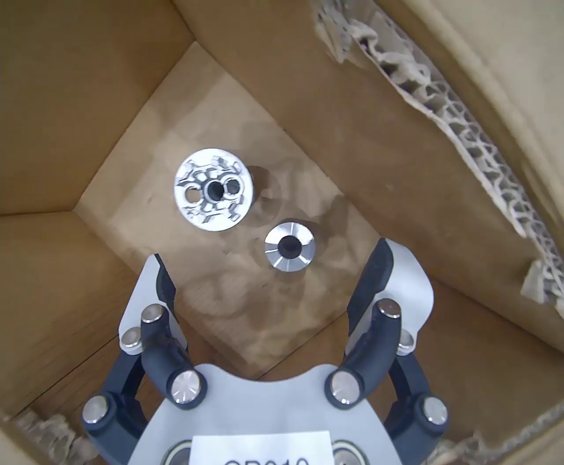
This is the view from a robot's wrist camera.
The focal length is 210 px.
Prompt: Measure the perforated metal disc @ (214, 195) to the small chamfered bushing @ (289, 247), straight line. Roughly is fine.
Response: 7 cm.

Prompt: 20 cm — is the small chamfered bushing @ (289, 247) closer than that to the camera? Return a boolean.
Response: True

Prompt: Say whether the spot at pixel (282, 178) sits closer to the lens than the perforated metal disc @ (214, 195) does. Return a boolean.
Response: False

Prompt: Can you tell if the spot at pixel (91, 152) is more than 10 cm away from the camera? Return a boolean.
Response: True

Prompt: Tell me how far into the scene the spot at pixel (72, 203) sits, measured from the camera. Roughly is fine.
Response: 22 cm.

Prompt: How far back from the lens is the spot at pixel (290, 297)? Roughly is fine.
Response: 23 cm.

